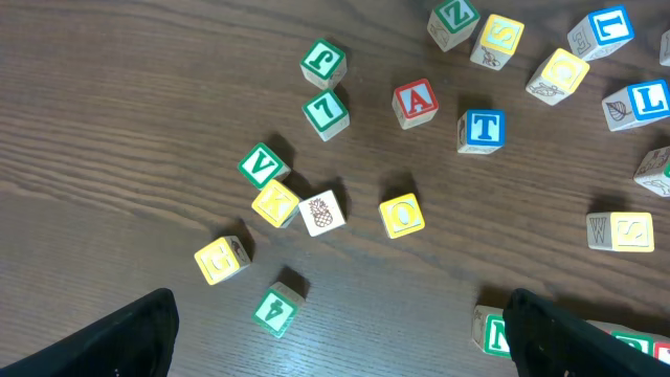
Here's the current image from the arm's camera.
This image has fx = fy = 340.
<question>To pick up the yellow-faced cube at (399, 209), how wide is it across?</question>
<answer>1.2 inches</answer>
<question>Hey, how wide's the yellow block at (566, 68)?</question>
<answer>1.2 inches</answer>
<question>I'd like to know the distance between the yellow-faced cube at (399, 209) and the yellow block at (566, 68).</question>
<answer>7.1 inches</answer>
<question>Please work out how wide the blank yellow cube at (222, 258) is.</question>
<answer>1.5 inches</answer>
